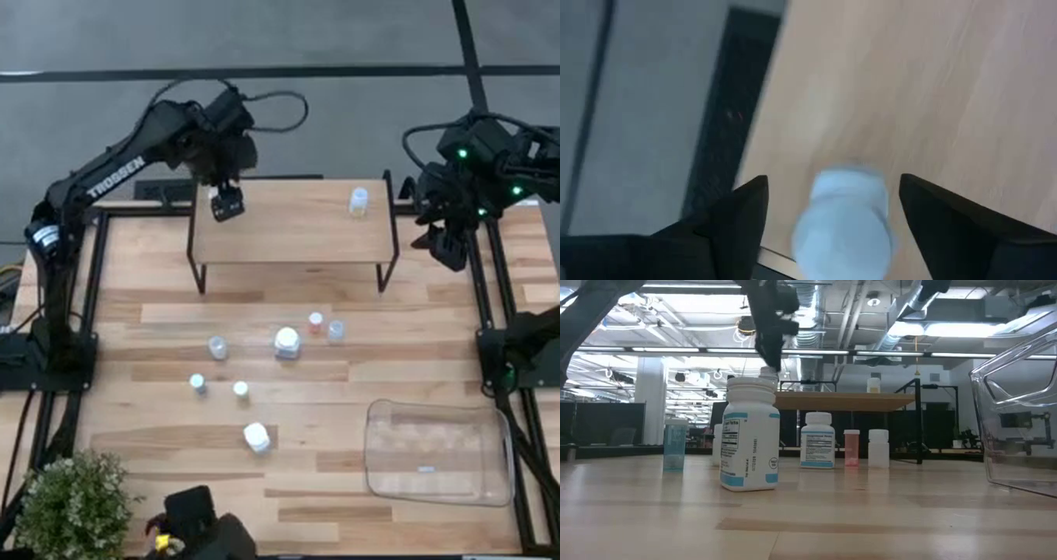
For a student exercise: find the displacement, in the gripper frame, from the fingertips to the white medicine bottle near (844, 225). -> right 0.1 inches, down 0.3 inches and back 0.6 inches
